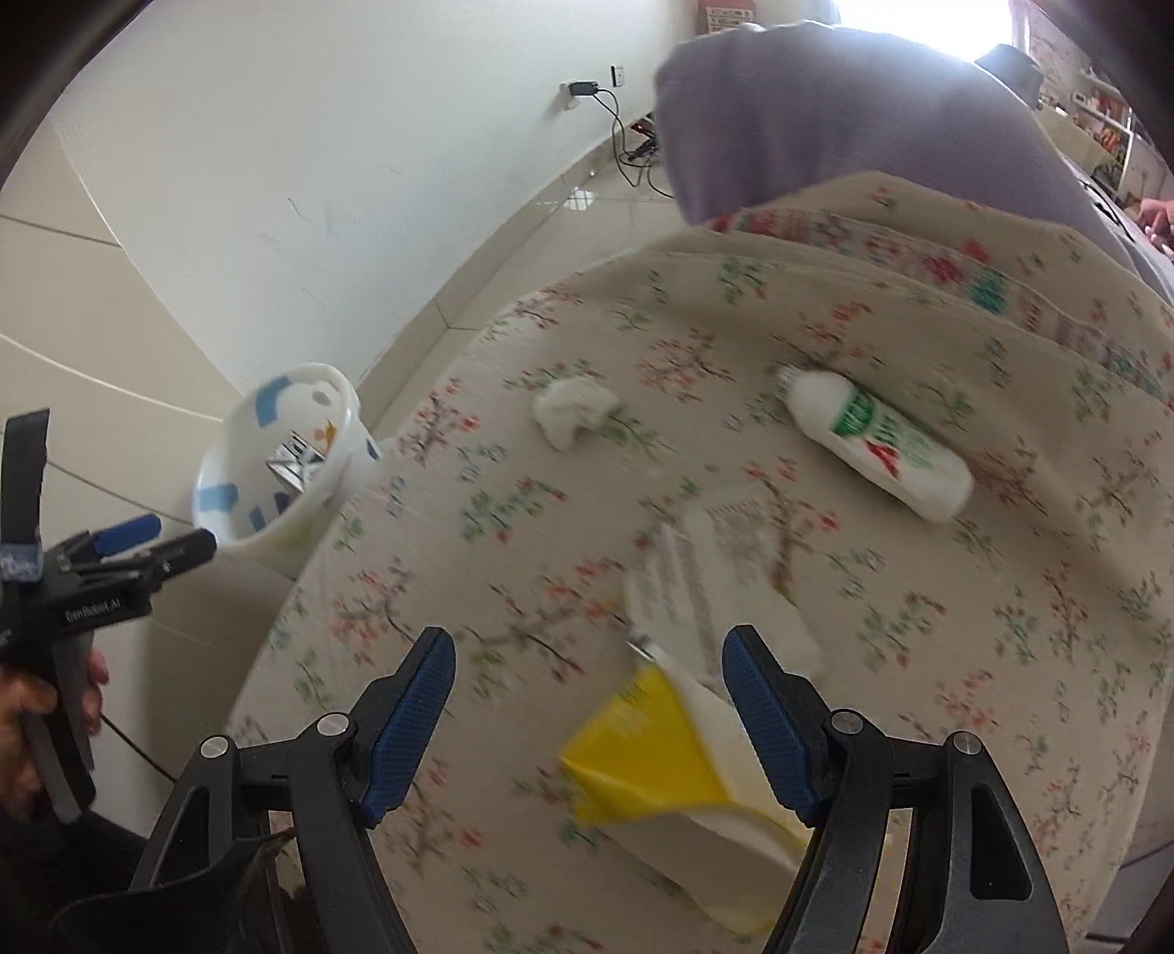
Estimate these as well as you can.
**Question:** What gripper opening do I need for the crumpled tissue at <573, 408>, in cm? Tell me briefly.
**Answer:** The span of the crumpled tissue at <573, 408> from edge to edge is 4.0 centimetres.

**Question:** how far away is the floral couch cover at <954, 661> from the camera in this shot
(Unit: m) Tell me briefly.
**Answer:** In this image, the depth of the floral couch cover at <954, 661> is roughly 0.157 metres.

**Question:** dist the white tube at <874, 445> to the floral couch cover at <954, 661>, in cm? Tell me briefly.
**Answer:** From the white tube at <874, 445> to the floral couch cover at <954, 661> it is 11.5 centimetres.

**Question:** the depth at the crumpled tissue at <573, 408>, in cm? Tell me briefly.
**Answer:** From the viewpoint of this photo, the crumpled tissue at <573, 408> is 22.3 centimetres away.

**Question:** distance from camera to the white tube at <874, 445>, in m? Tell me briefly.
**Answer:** The camera is separated from the white tube at <874, 445> by 0.187 metres.

